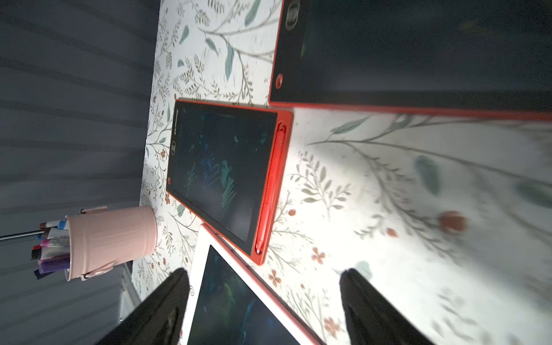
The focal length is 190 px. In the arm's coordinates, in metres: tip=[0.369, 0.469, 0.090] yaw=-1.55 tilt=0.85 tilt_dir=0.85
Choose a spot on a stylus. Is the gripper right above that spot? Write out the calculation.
Stylus: at (270, 191)
Spot straight below the gripper: (328, 244)
Offset right in the picture ≈ -0.054 m
Offset up in the picture ≈ 0.037 m
Picture right, in the arm's axes = (cos(yaw), sin(yaw)) = (cos(-1.55), sin(-1.55)) = (0.021, -1.000)
Picture up, in the arm's axes = (-sin(yaw), cos(yaw)) = (1.000, 0.021)
Move = offset right × picture right + offset up × picture up = -0.054 × (0.021, -1.000) + 0.037 × (1.000, 0.021) = (0.036, 0.055) m
Target = tip + move = (0.369, 0.469) + (0.036, 0.055) = (0.405, 0.524) m
Distance to move = √(0.036² + 0.055²) = 0.066 m
Lined up (within 0.02 m)? 0.066 ≥ 0.02, so no
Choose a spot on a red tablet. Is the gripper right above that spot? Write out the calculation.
Red tablet: at (221, 173)
Spot straight below the gripper: (328, 244)
Offset right in the picture ≈ -0.130 m
Offset up in the picture ≈ 0.054 m
Picture right, in the arm's axes = (cos(yaw), sin(yaw)) = (cos(-1.55), sin(-1.55)) = (0.021, -1.000)
Picture up, in the arm's axes = (-sin(yaw), cos(yaw)) = (1.000, 0.021)
Move = offset right × picture right + offset up × picture up = -0.130 × (0.021, -1.000) + 0.054 × (1.000, 0.021) = (0.051, 0.131) m
Target = tip + move = (0.369, 0.469) + (0.051, 0.131) = (0.420, 0.600) m
Distance to move = √(0.051² + 0.131²) = 0.141 m
Lined up (within 0.02 m)? 0.141 ≥ 0.02, so no
